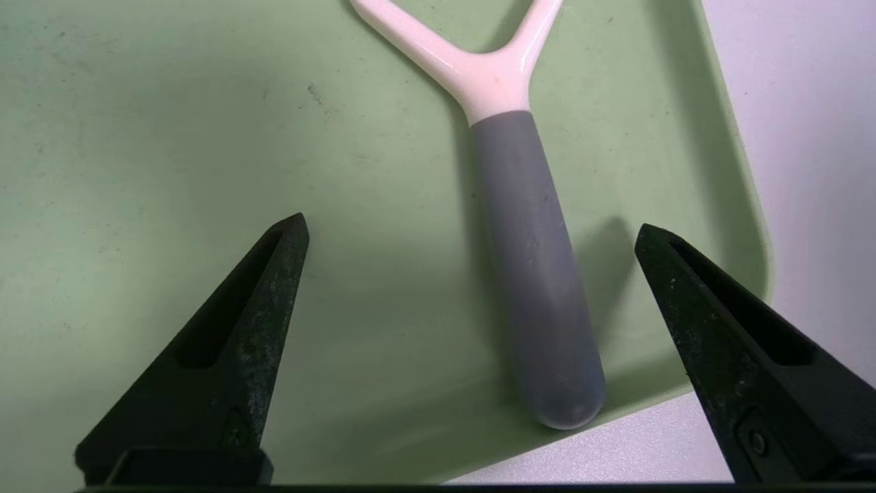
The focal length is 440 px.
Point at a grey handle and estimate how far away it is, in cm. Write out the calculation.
Position in the image: (561, 378)
Edges: (501, 114), (572, 427)
Size in the image = √((572 − 501)² + (427 − 114)²) = 321 px
True size ≈ 8.4 cm
Distance from the camera = focal length × true size / size in the image = 440 × 8.4 / 321 = 11.5 cm
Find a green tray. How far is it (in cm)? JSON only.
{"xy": [208, 117], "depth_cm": 12.4}
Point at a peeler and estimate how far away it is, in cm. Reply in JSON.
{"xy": [484, 77], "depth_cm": 11.6}
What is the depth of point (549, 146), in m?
0.131
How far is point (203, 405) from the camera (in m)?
0.068
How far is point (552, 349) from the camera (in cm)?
11.5
